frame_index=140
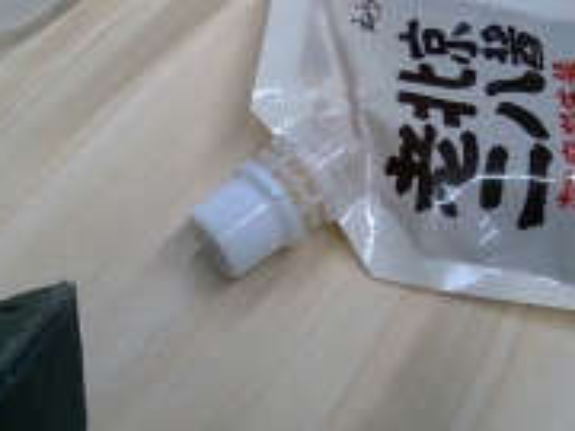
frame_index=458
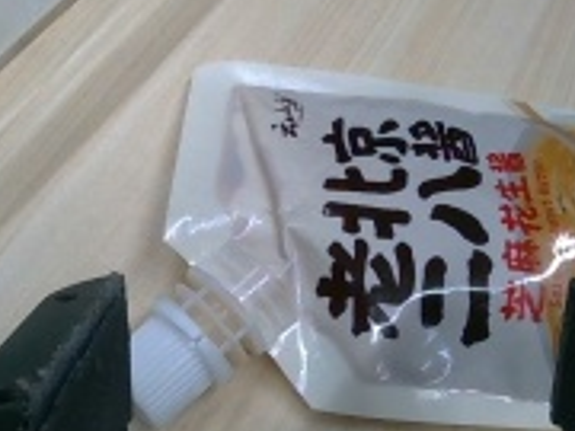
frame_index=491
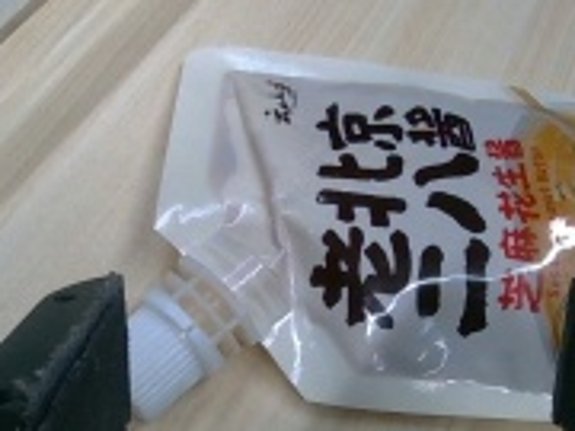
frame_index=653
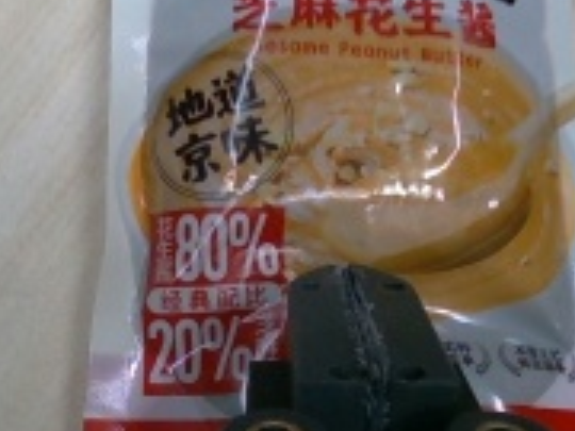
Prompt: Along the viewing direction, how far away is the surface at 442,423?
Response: 72mm

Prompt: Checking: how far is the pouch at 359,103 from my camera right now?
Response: 117mm

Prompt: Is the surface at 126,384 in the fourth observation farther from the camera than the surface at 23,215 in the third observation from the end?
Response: no

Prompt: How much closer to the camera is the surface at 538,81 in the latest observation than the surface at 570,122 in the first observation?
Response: 34mm

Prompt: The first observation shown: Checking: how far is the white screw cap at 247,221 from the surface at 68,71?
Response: 71mm

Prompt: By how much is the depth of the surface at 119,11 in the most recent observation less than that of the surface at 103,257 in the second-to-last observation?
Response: 25mm

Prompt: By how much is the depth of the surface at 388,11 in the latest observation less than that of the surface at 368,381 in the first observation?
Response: 21mm

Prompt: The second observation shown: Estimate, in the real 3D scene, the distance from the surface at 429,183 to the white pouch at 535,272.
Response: 30mm

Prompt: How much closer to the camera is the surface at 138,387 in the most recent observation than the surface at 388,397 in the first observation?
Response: 31mm

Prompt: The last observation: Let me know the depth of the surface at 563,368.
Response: 122mm

